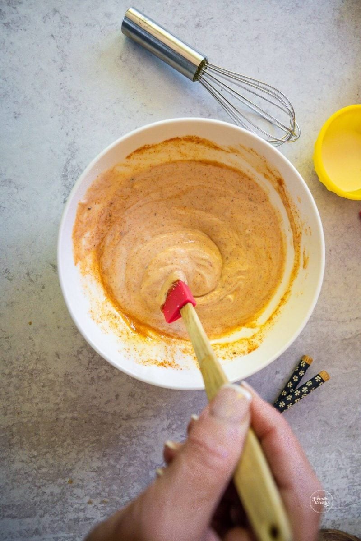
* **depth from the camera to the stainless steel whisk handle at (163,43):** 0.496 meters.
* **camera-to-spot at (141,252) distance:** 0.510 meters.
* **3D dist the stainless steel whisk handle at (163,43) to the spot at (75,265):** 0.219 meters.
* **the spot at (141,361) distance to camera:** 0.498 meters.
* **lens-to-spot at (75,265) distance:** 0.471 meters.
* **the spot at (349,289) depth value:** 0.539 meters.
